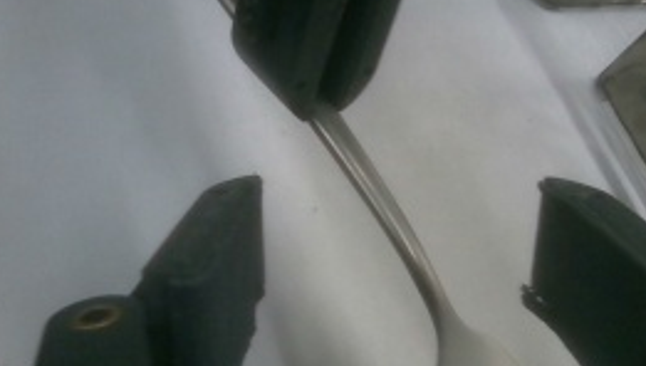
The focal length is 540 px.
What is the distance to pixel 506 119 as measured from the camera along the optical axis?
0.720ft

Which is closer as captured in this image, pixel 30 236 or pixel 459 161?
pixel 30 236

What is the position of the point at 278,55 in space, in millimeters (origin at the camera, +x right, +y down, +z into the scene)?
(-9, -26, 110)

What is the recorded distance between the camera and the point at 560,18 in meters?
0.27

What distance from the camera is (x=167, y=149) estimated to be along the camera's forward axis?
0.17 metres

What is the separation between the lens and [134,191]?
16.1 cm

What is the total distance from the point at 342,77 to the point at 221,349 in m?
0.07

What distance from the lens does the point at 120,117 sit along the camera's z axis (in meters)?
0.17

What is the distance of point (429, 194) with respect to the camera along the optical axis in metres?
0.19

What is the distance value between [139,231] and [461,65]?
14.8cm

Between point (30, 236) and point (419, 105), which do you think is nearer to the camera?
point (30, 236)

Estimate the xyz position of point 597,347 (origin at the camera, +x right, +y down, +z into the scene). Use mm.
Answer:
(42, 25, 80)

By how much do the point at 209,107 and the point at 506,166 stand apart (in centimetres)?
11.4

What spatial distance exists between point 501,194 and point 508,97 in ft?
0.17

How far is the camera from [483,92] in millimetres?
224

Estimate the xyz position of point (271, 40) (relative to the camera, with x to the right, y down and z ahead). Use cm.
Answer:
(-1.0, -2.9, 11.0)

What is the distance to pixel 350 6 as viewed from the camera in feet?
0.37

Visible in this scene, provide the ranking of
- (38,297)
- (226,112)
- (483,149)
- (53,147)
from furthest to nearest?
(483,149) → (226,112) → (53,147) → (38,297)

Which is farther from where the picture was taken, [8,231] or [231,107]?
[231,107]

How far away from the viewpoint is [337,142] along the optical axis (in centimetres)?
12.4

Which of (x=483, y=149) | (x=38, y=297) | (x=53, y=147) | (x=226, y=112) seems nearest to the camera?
(x=38, y=297)

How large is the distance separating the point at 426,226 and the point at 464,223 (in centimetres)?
1.5

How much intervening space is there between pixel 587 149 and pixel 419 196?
90 mm
